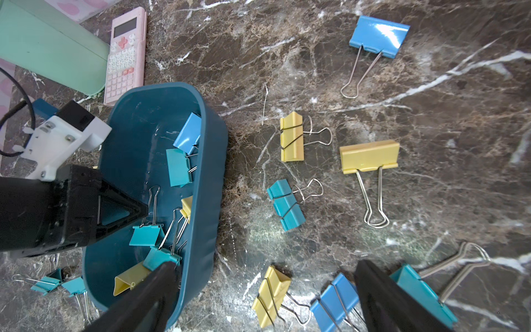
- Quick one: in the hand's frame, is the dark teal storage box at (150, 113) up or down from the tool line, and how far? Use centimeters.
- 3.1 cm up
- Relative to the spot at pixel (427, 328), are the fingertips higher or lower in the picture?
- higher
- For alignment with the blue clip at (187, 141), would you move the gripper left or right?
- left
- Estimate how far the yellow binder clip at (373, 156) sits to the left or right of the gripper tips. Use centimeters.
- 10.8 cm right
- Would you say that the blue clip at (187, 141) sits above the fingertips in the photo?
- yes
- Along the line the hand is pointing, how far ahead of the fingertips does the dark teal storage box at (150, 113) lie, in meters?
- 0.212 m
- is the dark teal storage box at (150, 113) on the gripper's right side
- no
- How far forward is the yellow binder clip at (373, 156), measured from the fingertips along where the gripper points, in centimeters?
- 10.7 cm
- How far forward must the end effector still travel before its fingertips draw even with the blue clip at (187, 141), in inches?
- 7.2 in
